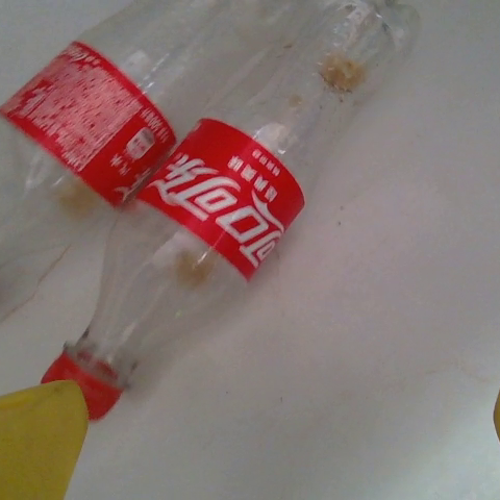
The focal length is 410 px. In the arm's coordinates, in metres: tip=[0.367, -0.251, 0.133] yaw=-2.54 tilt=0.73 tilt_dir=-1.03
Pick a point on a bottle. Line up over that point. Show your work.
Bottle: at (197, 231)
Where the gripper would land: (277, 383)
Gap right in the picture: about -0.031 m
Gap up in the picture: about 0.056 m
Picture right, in the arm's axes = (cos(yaw), sin(yaw)) = (cos(-2.54), sin(-2.54)) = (-0.824, -0.566)
Picture up, in the arm's axes = (-sin(yaw), cos(yaw)) = (0.566, -0.824)
Move = gap right * picture right + gap up * picture up = -0.031 * (-0.824, -0.566) + 0.056 * (0.566, -0.824) = (0.057, -0.029) m
New position = tip + move = (0.367, -0.251) + (0.057, -0.029) = (0.424, -0.280) m
Distance to move = sqrt(0.057^2 + (-0.029)^2) = 0.064 m
Lined up to begin with (within 0.02 m)? 0.064 >= 0.02, so no
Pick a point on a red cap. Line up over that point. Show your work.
Red cap: at (100, 395)
Where the gripper would land: (277, 383)
Gap right in the picture: about -0.070 m
Gap up in the picture: about -0.003 m
Picture right, in the arm's axes = (cos(yaw), sin(yaw)) = (cos(-2.54), sin(-2.54)) = (-0.824, -0.566)
Picture up, in the arm's axes = (-sin(yaw), cos(yaw)) = (0.566, -0.824)
Move = gap right * picture right + gap up * picture up = -0.070 * (-0.824, -0.566) + (-0.003) * (0.566, -0.824) = (0.056, 0.042) m
New position = tip + move = (0.367, -0.251) + (0.056, 0.042) = (0.423, -0.209) m
Distance to move = sqrt(0.056^2 + 0.042^2) = 0.070 m
Lined up to begin with (within 0.02 m)? 0.070 >= 0.02, so no
